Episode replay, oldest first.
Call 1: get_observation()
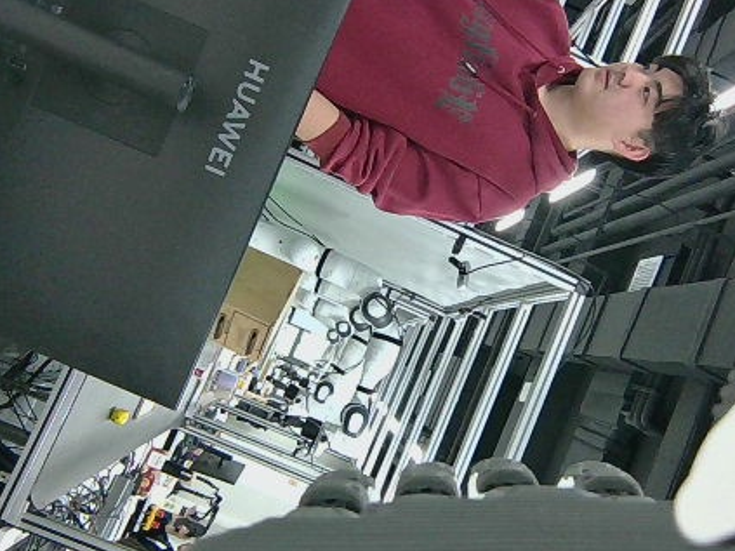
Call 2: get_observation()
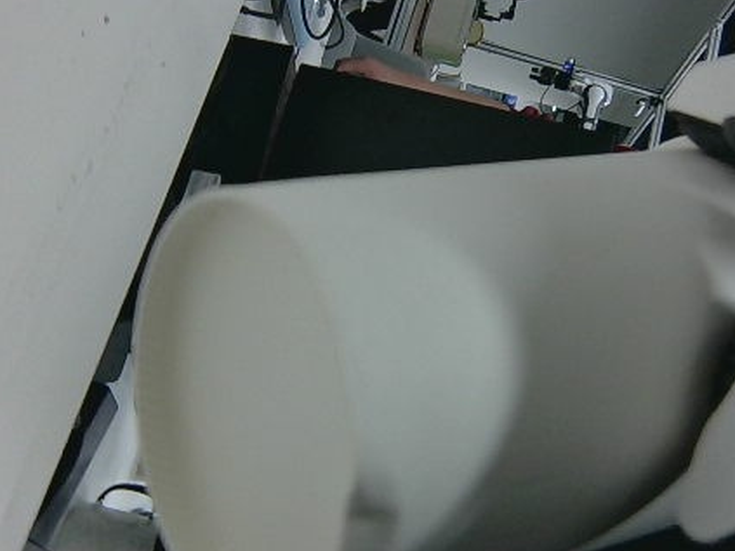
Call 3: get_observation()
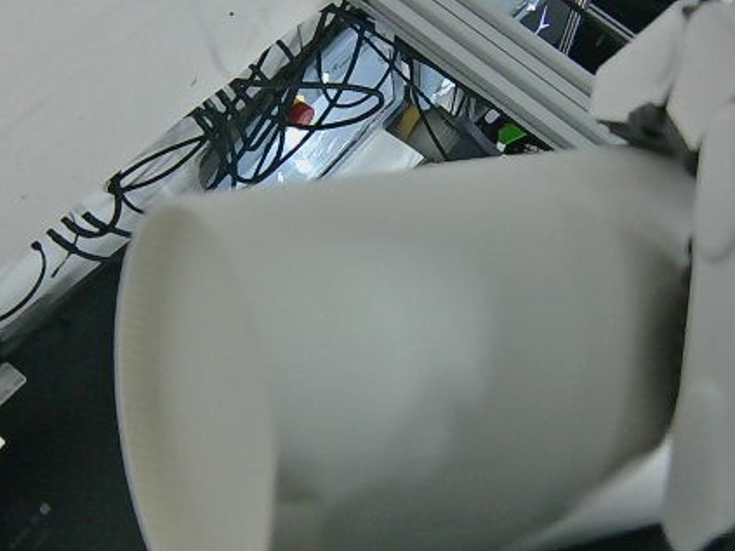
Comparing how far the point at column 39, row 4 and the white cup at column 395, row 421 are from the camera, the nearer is the white cup at column 395, row 421.
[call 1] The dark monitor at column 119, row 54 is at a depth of 25.5 inches.
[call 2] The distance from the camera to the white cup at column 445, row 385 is 3.5 inches.
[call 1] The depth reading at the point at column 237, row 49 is 28.3 inches.
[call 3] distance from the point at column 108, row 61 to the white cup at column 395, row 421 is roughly 19.7 inches
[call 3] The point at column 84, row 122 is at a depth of 21.8 inches.
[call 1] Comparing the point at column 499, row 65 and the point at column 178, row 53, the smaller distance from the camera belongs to the point at column 178, row 53.
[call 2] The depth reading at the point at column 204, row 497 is 3.9 inches.
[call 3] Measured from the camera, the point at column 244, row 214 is 4.0 inches away.
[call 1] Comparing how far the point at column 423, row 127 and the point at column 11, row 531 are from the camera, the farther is the point at column 11, row 531.
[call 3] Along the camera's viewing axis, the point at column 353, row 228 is 4.0 inches out.
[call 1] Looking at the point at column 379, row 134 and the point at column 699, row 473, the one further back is the point at column 379, row 134.
